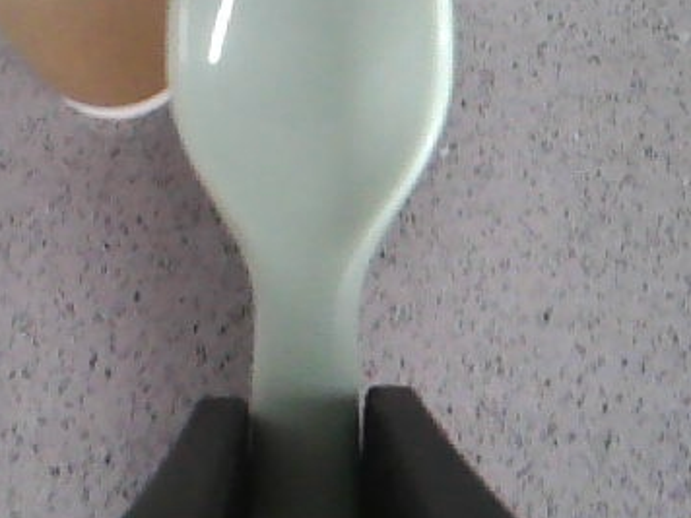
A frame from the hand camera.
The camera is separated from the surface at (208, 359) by 12.9 in.
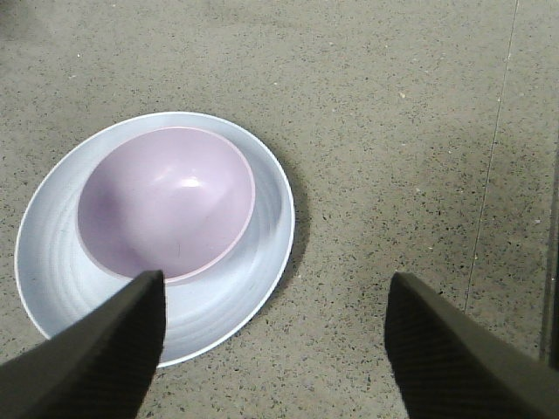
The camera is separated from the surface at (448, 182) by 15.1 in.
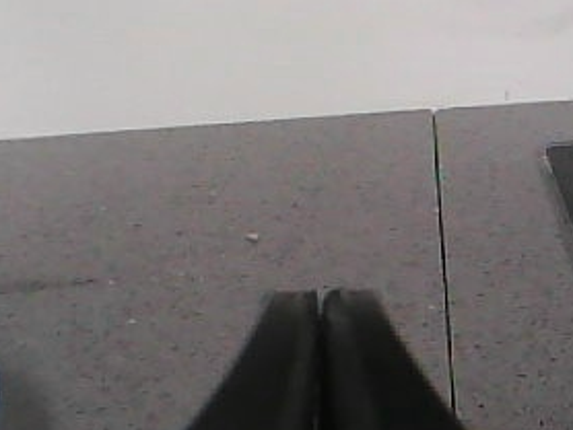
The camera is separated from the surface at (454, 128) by 24.6 in.
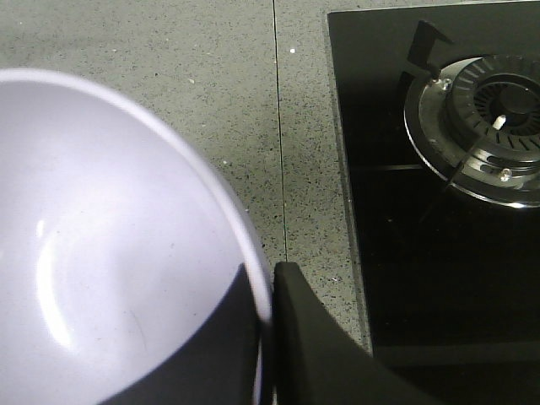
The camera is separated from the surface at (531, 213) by 13.9 in.
